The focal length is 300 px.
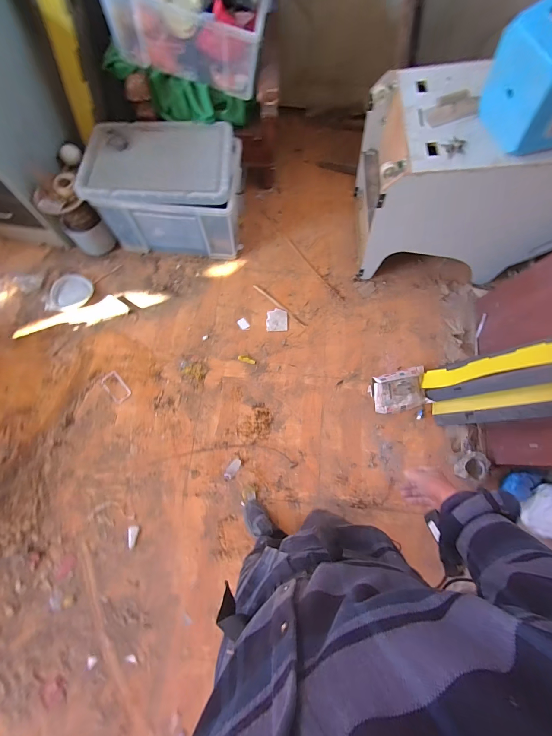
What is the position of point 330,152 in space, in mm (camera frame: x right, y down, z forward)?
(361, -1424, 1978)

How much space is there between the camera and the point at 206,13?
1.121 meters

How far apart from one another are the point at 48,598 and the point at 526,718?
63.88 inches

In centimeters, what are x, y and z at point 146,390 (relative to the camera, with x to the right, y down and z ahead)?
(-62.8, 11.0, 145.0)

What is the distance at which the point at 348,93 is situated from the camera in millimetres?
1816

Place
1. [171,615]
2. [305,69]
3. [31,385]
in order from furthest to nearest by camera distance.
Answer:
1. [305,69]
2. [31,385]
3. [171,615]

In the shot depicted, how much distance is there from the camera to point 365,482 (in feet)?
4.450

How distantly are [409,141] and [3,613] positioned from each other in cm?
233.3

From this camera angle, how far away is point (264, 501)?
51.89 inches

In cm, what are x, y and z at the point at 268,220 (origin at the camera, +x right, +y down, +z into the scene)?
(-4.4, -86.5, 175.2)

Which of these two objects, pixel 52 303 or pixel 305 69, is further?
pixel 305 69

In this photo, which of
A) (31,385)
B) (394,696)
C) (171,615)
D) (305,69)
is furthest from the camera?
(305,69)

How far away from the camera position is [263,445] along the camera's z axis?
138.8 cm

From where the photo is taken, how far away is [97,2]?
3.832 ft

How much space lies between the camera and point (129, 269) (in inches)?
64.29

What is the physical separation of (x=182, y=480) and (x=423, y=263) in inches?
66.54

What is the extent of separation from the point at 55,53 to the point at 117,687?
2.579 meters

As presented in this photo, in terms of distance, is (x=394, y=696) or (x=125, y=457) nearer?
(x=394, y=696)

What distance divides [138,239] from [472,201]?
164.2 cm

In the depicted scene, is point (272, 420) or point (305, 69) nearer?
point (272, 420)

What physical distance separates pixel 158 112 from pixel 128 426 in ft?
5.006

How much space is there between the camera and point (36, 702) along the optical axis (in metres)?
1.091

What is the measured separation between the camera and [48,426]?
1.376 m
